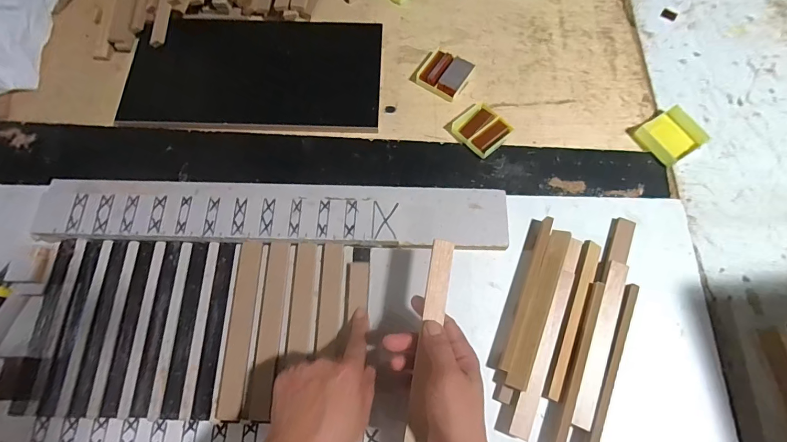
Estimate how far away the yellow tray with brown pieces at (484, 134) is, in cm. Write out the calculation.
Edge pixels: (461, 113), (500, 146)
Actual size: about 7.0 cm
Size in the image = sqrt((500 - 461)^2 + (146 - 113)^2) = 51 px
Focal length: about 380 px
Distance = focal length * actual size / size in the image = 380 * 7.0 / 51 = 52.2 cm
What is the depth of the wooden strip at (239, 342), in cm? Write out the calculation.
Edge pixels: (253, 241), (226, 421)
Actual size: about 19.7 cm
Size in the image = sqrt((253 - 226)^2 + (421 - 241)^2) = 182 px
Distance = focal length * actual size / size in the image = 380 * 19.7 / 182 = 41.1 cm
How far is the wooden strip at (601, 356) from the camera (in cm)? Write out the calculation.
Edge pixels: (620, 262), (581, 428)
Actual size: about 18.5 cm
Size in the image = sqrt((620 - 581)^2 + (428 - 262)^2) = 171 px
Distance = focal length * actual size / size in the image = 380 * 18.5 / 171 = 41.1 cm
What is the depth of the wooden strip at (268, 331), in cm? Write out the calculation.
Edge pixels: (281, 243), (256, 421)
Actual size: about 19.4 cm
Size in the image = sqrt((281 - 256)^2 + (421 - 243)^2) = 180 px
Distance = focal length * actual size / size in the image = 380 * 19.4 / 180 = 41.0 cm
